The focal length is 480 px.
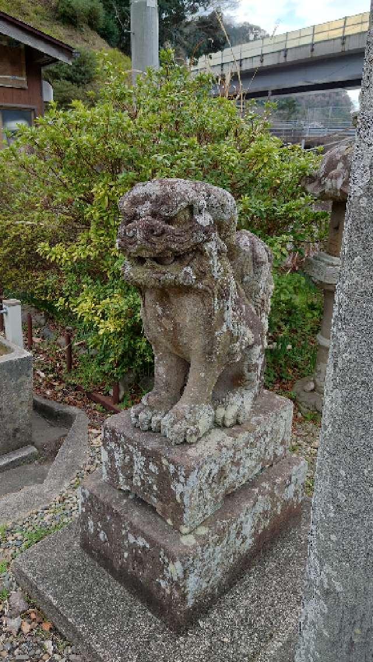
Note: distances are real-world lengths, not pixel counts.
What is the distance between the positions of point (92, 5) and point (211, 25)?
13.4 feet

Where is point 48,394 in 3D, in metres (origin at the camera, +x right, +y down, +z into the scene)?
(-1.48, 0.68, 5.18)

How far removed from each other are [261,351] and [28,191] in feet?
14.9

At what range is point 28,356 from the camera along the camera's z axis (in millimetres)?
4094

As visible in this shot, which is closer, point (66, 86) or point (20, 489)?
point (20, 489)

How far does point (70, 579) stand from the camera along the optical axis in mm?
2373

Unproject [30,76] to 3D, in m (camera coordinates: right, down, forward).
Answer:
(-3.30, -5.39, 10.22)

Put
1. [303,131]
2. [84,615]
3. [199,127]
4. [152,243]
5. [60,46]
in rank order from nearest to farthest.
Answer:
[152,243]
[84,615]
[199,127]
[60,46]
[303,131]

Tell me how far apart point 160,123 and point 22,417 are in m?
2.94

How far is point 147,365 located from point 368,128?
12.6ft

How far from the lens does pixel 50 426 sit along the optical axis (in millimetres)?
4824

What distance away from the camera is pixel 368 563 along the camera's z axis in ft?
4.24

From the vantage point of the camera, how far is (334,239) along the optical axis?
446 centimetres

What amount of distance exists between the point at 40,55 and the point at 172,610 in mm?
10828

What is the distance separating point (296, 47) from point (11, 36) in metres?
8.73

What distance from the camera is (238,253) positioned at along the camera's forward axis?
94.0 inches

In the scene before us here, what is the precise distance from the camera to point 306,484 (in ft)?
11.9

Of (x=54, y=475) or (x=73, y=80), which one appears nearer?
(x=54, y=475)

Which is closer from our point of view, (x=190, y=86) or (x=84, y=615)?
(x=84, y=615)

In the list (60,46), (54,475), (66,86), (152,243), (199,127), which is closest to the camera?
(152,243)

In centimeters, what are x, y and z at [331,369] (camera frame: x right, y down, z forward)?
(37, 10, 125)

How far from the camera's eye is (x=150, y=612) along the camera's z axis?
2.19m

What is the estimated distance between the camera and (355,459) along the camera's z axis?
1232 mm
